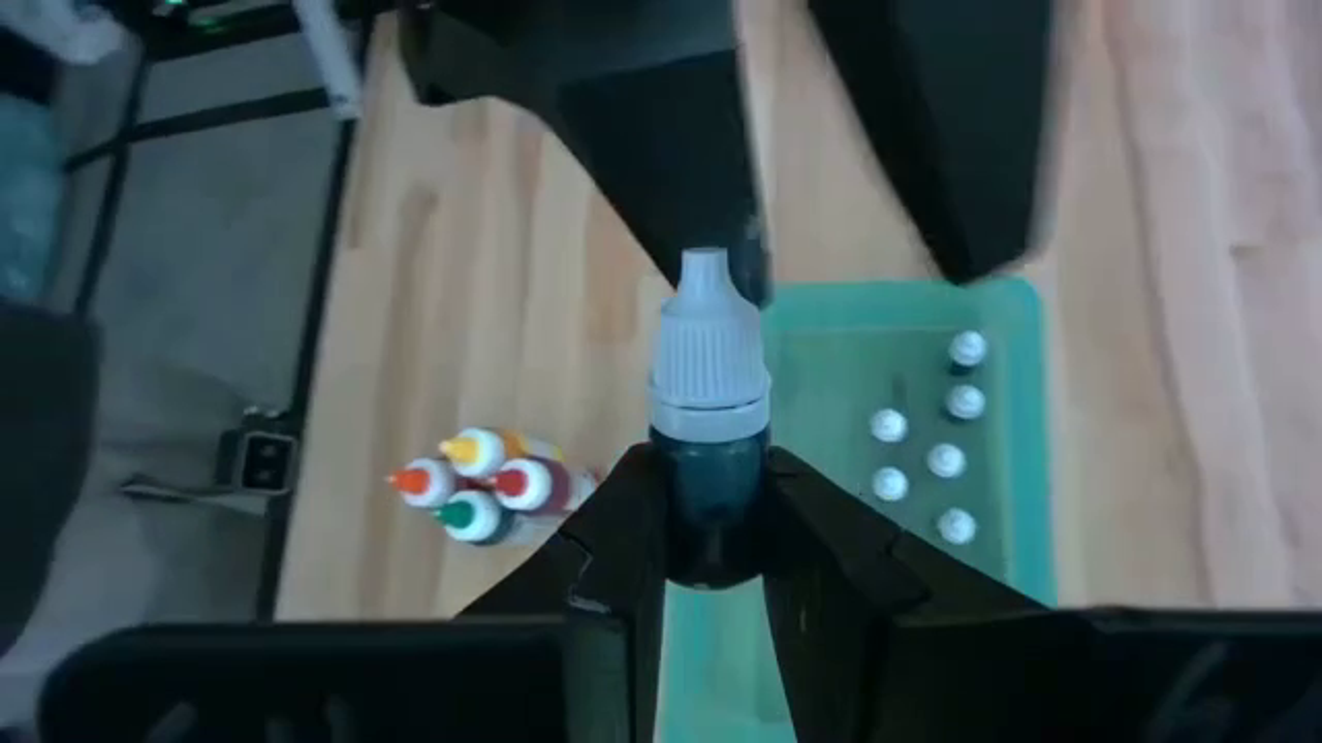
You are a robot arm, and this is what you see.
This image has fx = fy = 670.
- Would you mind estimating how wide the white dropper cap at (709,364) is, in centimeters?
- 1.4 cm
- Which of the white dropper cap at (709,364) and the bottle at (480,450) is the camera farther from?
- the bottle
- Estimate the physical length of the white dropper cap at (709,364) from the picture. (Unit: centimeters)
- 2.8 cm
